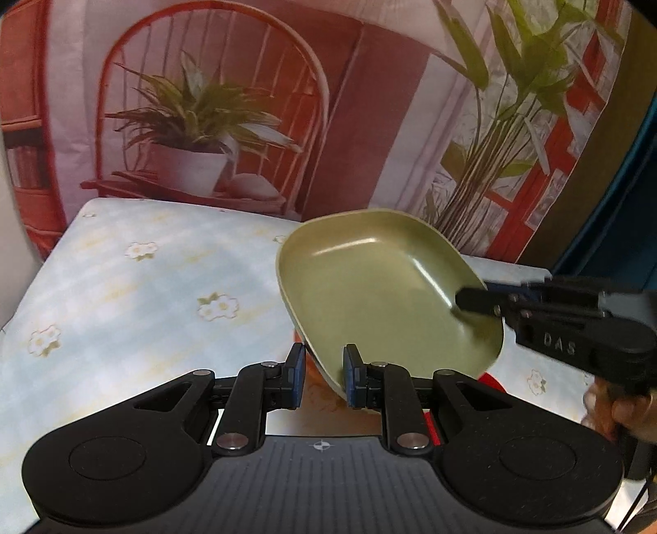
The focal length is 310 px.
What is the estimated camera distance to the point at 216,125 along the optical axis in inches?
17.01

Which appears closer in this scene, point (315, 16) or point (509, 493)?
point (509, 493)

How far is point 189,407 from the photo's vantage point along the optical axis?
2.81 inches

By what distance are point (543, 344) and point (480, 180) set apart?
46.3 centimetres

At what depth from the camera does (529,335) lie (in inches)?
5.75

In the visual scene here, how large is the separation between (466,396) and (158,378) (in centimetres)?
26.3

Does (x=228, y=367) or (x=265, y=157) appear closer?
(x=228, y=367)

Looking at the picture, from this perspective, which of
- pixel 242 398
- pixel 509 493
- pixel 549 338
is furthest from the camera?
pixel 549 338

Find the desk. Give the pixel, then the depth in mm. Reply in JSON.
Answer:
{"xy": [144, 288], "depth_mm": 311}

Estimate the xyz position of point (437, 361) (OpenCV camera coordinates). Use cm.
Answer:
(7.8, 5.7, 19.0)

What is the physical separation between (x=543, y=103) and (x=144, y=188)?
763mm

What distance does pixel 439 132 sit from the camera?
1.470 feet

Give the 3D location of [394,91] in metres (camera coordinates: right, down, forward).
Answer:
(0.112, -0.285, 0.401)

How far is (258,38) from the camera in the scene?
1.106ft

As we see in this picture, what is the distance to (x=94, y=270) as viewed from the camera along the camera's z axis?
304 mm

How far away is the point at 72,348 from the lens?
0.23m

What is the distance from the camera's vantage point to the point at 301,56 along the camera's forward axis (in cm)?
36.2

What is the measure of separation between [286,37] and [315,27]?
1.74 inches

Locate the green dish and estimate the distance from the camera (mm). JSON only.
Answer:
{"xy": [370, 288], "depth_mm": 207}

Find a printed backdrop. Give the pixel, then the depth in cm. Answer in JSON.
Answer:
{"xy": [246, 103], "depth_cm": 41.1}
